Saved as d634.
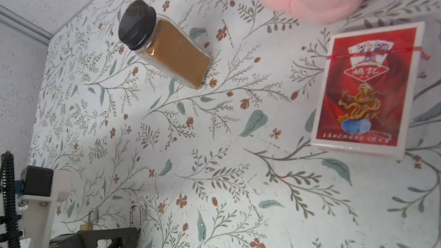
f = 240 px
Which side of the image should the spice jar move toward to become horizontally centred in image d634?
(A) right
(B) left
A
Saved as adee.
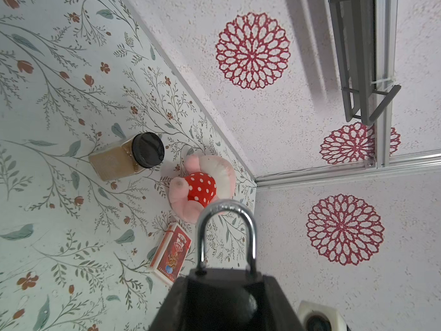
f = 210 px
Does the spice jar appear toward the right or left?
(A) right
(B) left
B
